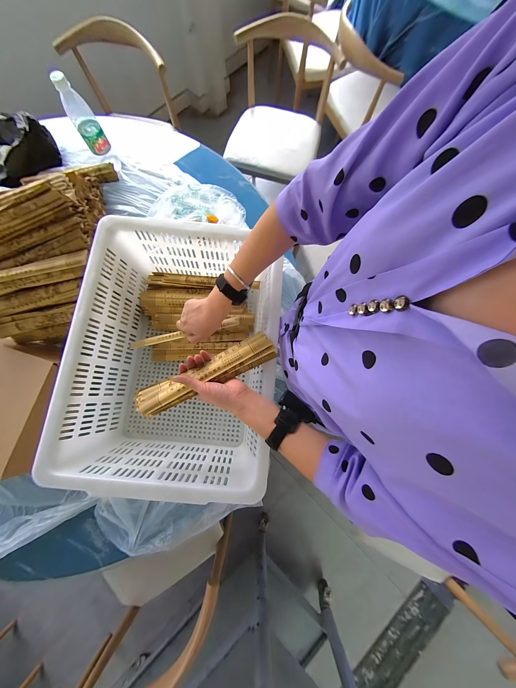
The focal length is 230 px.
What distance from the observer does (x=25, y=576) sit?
564 mm

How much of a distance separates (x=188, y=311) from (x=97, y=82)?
1557 millimetres

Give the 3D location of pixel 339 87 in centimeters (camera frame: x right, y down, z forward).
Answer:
(41.5, -130.9, 116.6)

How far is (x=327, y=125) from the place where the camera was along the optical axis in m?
1.426

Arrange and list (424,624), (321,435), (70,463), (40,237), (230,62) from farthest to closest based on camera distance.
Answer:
(230,62)
(424,624)
(40,237)
(70,463)
(321,435)

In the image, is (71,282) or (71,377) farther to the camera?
(71,282)

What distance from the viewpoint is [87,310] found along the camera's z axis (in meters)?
0.468

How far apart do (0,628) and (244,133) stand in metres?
2.778

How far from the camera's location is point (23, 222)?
0.477 m

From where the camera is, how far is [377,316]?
0.200 m

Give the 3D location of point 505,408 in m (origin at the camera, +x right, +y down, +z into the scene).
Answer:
(0.146, 0.038, 0.134)

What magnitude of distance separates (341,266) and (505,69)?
0.143 meters

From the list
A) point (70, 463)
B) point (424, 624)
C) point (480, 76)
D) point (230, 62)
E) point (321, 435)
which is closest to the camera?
point (480, 76)

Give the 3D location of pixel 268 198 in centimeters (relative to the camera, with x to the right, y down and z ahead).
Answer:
(6.6, -90.8, 142.4)

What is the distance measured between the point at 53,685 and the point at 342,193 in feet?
7.718

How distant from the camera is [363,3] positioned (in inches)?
38.76

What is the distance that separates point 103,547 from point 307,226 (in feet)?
2.792

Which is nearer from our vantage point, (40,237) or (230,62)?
(40,237)

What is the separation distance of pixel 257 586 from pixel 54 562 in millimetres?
657

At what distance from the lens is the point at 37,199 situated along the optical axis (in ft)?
1.503

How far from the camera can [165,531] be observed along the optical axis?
0.575 m

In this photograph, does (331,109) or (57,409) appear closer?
(57,409)

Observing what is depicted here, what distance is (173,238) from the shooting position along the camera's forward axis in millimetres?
526
